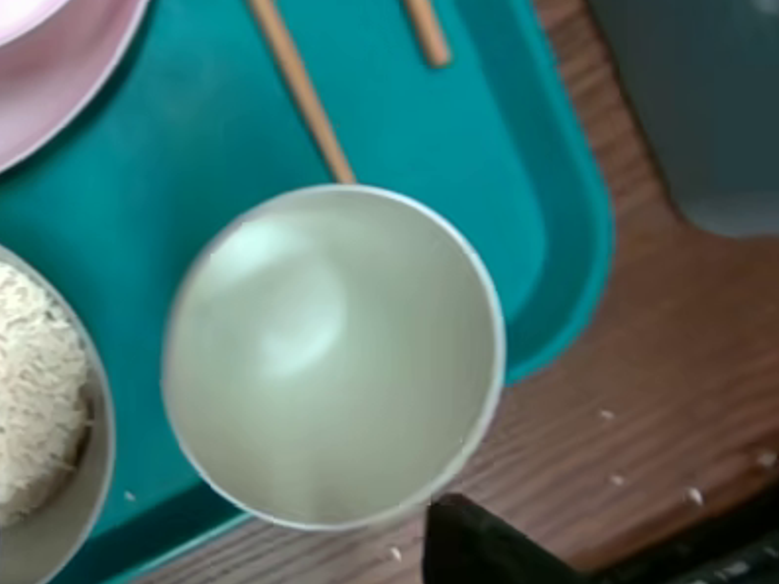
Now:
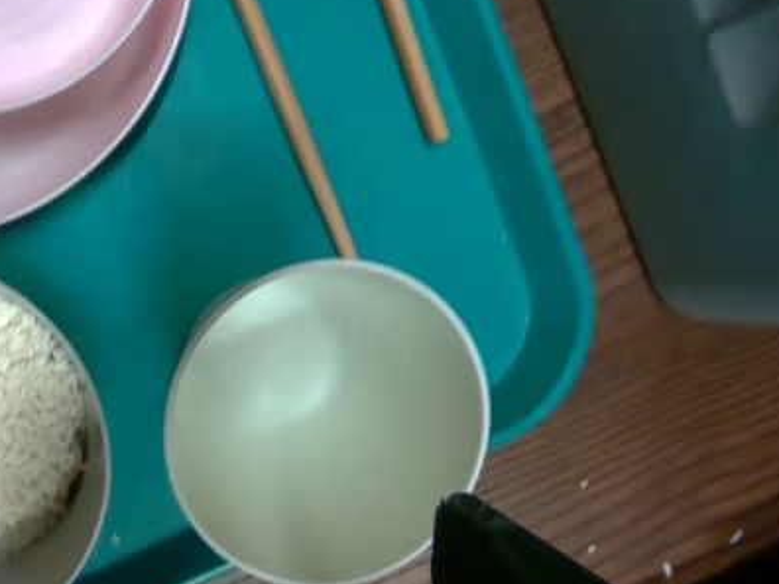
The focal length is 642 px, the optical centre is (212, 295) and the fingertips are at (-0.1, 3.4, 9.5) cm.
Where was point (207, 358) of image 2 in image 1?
[206, 304]
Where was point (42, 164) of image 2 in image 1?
[24, 115]
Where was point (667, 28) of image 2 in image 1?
out of view
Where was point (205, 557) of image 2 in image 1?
[221, 508]
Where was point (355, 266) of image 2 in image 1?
[351, 190]
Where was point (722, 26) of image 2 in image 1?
out of view
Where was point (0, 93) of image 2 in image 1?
out of view
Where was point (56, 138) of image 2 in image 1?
[37, 88]
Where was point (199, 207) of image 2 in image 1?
[190, 148]
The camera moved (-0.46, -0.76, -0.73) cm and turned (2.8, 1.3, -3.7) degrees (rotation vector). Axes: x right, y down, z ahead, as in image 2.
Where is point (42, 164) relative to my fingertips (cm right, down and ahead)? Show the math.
Same point in image 1: (24, 115)
Lens distortion: small
Corrected for the turn = (24, 115) rotated by (-2.8, -1.3, 3.7) degrees = (22, 135)
Parallax in y = 135 − 164 = -29 px
Pixels from centre = 135 − 295 = -160 px
Depth = (focal length × move down − pixels from centre × move ahead) / parallax = (642 × (-0.76) − (-160) × (-0.73)) / (-29) = (-487.92 − 116.8) / (-29) = -604.72 / (-29) = 20.9 cm
Right of the camera = (x − centre x) × depth / focal length = (42 − 212) × 20.9 / 642 = -5.5 cm
Down from the camera = (y − centre y) × depth / focal length = (164 − 295) × 20.9 / 642 = -4.3 cm
From the fingertips = (right, down, depth) − fingertips = (-5.5, -4.3, 20.9) − (-0.1, 3.4, 9.5) = (-5.4, -7.7, 11.4) cm
Would the fingertips close on that exact spot? no
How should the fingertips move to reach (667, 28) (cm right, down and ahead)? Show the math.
Same point in image 1: out of view, so can't triangulate
Depth by eye ≈ 18.9 cm
Right of the camera ≈ 13.6 cm
Down from the camera ≈ -8.0 cm
From the fingertips = (right, down, depth) − fingertips = (13.6, -8.0, 18.9) − (-0.1, 3.4, 9.5) = (13.7, -11.4, 9.4) cm
Would the fingertips close on that exact spot? no
